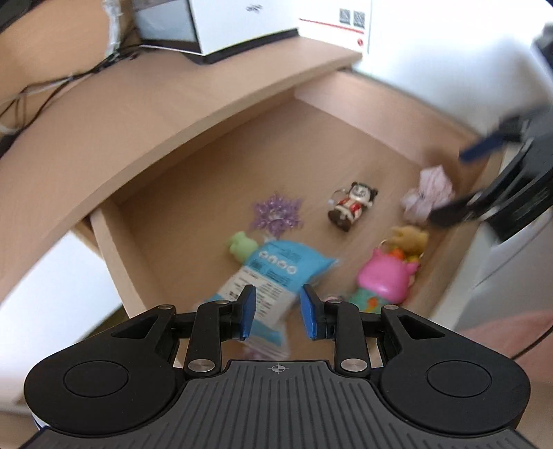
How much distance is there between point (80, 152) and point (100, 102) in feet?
0.46

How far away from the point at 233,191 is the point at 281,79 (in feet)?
0.51

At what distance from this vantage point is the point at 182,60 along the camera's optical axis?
1.130ft

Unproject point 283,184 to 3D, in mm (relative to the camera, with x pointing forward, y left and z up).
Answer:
(328, -10, 62)

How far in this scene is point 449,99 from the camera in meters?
0.28

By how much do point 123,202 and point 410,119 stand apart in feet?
1.41

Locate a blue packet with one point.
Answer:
(276,272)

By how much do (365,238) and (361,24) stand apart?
329 mm

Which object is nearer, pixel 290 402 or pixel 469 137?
pixel 290 402

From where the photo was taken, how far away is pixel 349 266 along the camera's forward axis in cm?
26.5

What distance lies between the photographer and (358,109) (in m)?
0.36

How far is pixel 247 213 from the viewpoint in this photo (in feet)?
1.01

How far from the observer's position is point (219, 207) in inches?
12.46

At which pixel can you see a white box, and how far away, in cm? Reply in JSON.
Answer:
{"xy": [235, 24], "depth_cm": 31.6}

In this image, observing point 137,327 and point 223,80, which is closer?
point 137,327

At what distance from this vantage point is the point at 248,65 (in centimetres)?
30.4

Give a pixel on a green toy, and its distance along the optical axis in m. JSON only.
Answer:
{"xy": [241, 245], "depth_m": 0.270}

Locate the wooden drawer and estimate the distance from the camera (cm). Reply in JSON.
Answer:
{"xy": [110, 255], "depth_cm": 19.0}

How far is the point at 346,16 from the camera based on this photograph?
0.29 meters

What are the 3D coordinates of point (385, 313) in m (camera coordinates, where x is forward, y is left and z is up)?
(0.089, -0.041, -0.030)

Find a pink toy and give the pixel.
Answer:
(384, 280)

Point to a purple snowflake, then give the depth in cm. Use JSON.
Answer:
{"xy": [276, 215], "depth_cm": 30.4}
